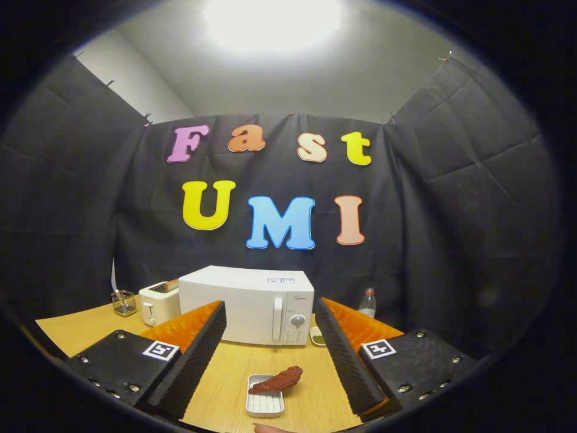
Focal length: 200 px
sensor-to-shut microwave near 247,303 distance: 46.5 cm
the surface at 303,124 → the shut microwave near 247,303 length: 117.1 cm
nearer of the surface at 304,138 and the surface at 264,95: The surface at 304,138
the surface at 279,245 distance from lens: 91.8 cm
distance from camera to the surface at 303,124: 113.3 cm
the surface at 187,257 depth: 87.8 cm
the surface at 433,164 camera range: 73.9 cm
